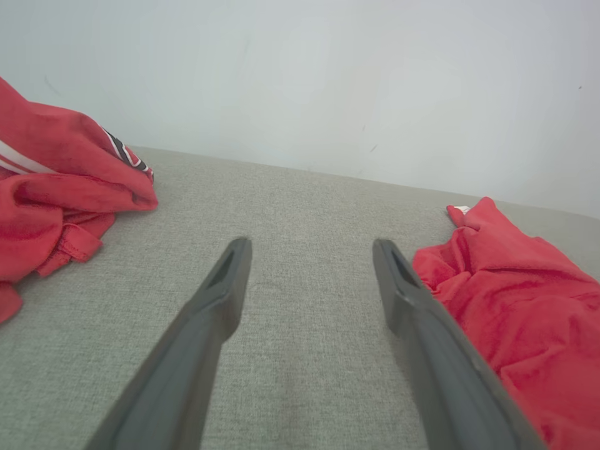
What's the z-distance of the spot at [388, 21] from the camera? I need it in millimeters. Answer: 514
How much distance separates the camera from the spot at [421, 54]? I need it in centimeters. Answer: 54.4
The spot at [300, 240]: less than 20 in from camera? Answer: yes
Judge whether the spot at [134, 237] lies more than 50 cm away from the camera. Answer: no
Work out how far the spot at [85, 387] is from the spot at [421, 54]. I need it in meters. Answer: 0.644
